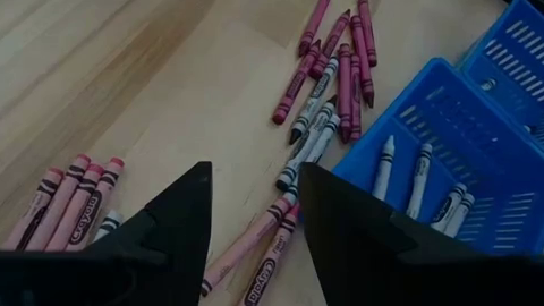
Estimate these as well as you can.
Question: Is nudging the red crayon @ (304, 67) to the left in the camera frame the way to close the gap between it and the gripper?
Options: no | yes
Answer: yes

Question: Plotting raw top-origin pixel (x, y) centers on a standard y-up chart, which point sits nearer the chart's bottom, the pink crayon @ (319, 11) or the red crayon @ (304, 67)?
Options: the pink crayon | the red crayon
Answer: the pink crayon

